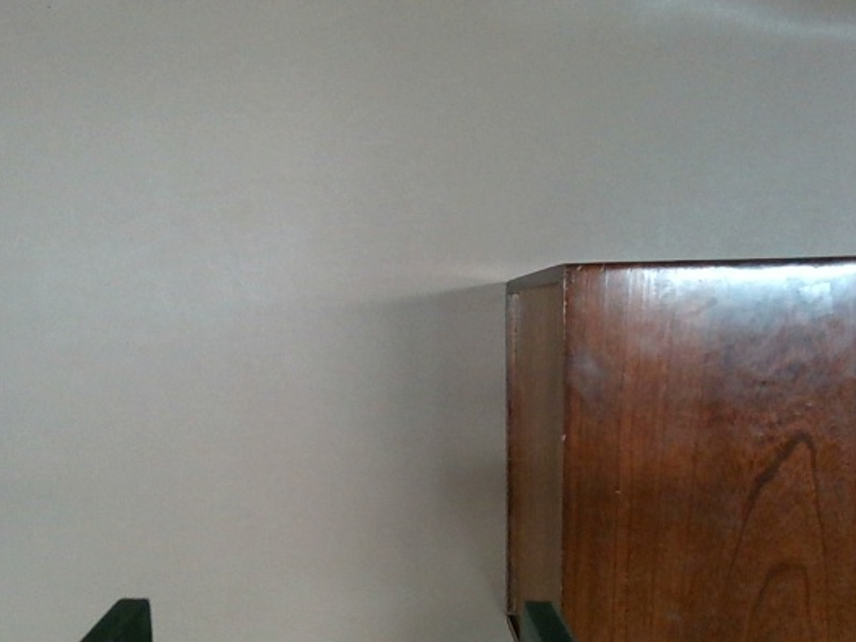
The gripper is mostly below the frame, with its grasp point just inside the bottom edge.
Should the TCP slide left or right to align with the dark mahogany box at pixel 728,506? Right
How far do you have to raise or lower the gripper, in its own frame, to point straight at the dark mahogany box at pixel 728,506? 3.3 cm down
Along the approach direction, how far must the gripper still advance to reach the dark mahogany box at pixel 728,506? 25.4 cm
